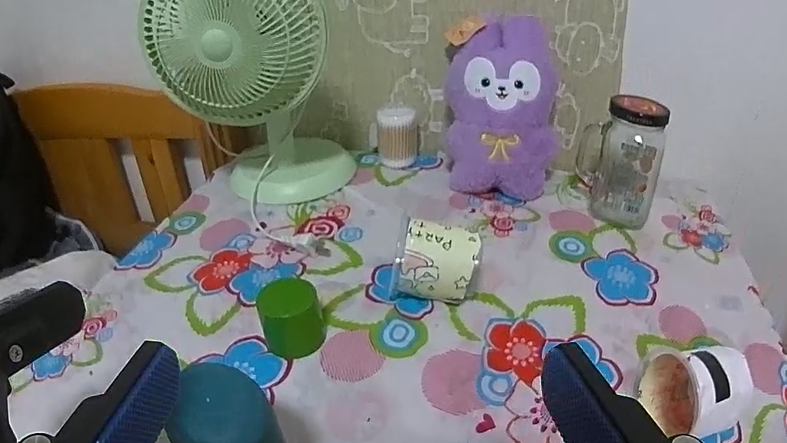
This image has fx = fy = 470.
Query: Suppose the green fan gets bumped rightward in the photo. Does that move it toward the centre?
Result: yes
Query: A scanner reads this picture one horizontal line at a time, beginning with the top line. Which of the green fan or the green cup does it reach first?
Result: the green fan
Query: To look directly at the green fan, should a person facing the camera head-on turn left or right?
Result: right
